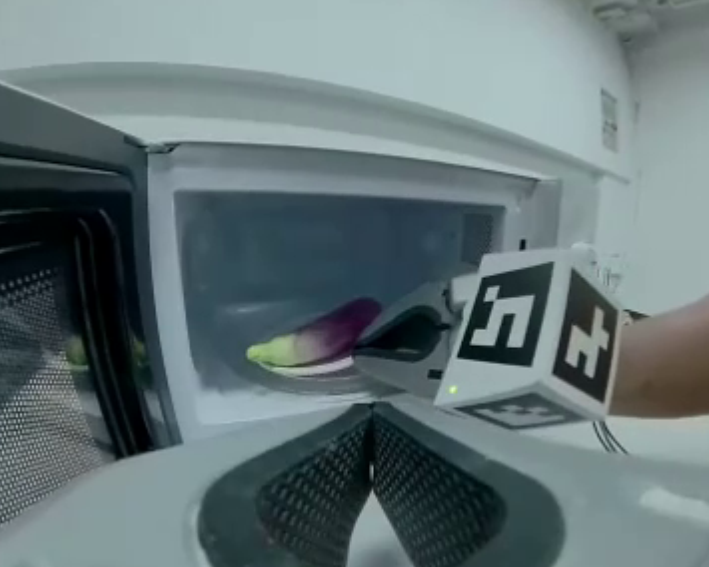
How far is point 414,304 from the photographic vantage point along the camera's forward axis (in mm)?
244

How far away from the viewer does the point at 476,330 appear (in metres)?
0.150

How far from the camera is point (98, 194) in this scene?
115 millimetres

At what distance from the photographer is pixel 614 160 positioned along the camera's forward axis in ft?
6.808

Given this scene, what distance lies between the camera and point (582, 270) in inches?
4.62

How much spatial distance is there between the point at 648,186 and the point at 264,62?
11.811 ft

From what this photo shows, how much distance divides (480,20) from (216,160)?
1.918m

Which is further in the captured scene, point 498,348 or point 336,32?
point 336,32

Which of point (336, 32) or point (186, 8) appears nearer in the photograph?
point (186, 8)

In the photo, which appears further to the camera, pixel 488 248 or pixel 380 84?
pixel 380 84

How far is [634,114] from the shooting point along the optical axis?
214.1cm

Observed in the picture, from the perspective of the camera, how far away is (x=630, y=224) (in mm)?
2415

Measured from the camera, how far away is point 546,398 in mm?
109

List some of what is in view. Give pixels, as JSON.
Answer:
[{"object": "purple eggplant", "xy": [320, 338]}]

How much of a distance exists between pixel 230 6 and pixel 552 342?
1.412 meters

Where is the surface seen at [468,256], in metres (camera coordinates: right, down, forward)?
(0.128, -0.029, 0.323)

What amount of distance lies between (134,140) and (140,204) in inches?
1.43

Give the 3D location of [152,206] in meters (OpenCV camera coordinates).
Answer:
(-0.129, -0.046, 0.170)
